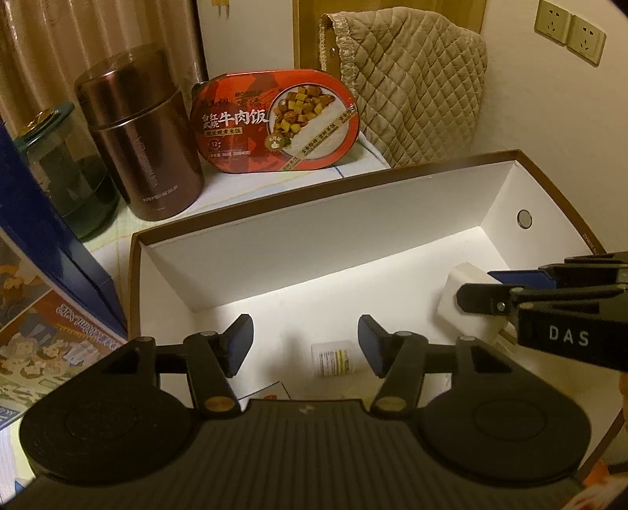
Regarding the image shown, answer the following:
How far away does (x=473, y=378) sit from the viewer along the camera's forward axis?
63 millimetres

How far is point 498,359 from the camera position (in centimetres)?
7.1

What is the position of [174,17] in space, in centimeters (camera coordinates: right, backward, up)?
(-50.5, -77.0, 88.8)

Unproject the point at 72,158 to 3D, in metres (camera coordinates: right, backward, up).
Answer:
(-0.272, -0.248, 0.106)

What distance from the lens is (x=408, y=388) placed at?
6.6 centimetres

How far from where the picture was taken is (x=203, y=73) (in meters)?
0.982

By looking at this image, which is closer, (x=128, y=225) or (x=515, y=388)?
(x=515, y=388)

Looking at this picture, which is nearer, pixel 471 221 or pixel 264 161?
pixel 471 221

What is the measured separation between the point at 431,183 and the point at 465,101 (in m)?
0.471

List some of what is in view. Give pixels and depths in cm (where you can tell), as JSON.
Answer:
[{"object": "small white labelled bottle", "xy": [333, 358], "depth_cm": 20.5}, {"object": "blue carton", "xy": [47, 251]}]

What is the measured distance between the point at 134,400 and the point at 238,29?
732 mm

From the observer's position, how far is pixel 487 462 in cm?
3.6

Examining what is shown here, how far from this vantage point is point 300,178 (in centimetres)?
36.3

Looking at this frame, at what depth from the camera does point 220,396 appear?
6.4cm

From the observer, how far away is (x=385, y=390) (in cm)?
6.6

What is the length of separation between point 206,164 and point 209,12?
0.690 m

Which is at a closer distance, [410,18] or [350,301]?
[350,301]

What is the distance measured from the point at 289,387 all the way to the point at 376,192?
16.5 cm
